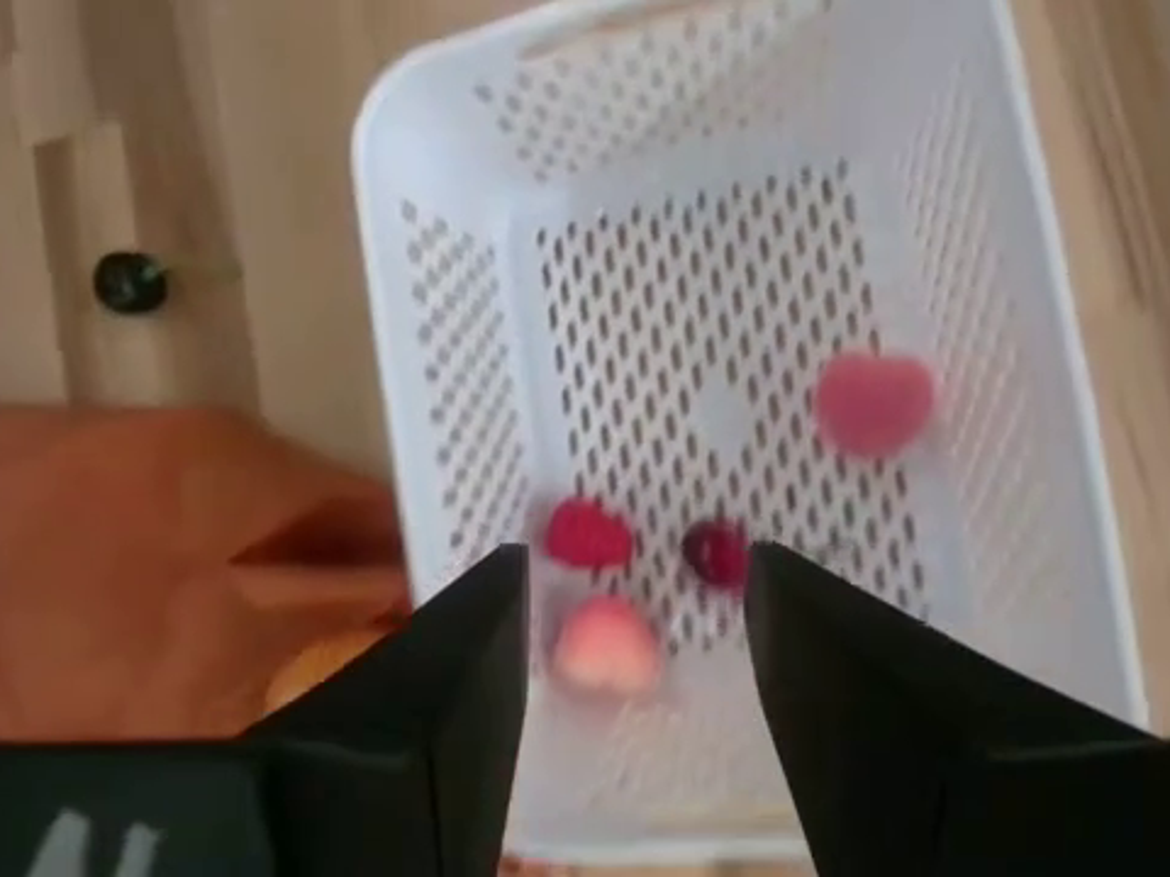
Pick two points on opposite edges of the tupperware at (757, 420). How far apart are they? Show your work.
Physical size ≈ 14.7 cm
Edge pixels: (398, 484), (1083, 363)
Size in pixels = √((1083 − 398)² + (484 − 363)²) = 696 px
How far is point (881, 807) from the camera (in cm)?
6.9
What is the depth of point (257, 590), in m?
0.241
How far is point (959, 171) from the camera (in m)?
0.191
